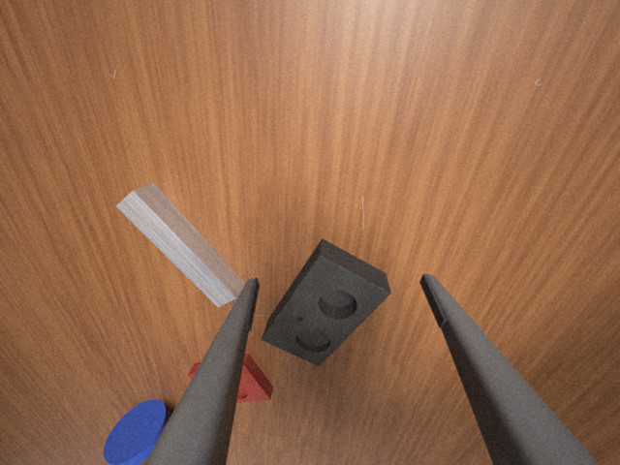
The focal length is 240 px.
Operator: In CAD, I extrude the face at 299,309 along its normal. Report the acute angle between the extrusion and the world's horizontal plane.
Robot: approx. 90 deg
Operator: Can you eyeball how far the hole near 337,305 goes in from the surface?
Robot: approx. 0.5 in
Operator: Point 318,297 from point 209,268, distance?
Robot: approx. 3.3 in
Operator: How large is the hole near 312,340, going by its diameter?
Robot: approx. 1.1 in
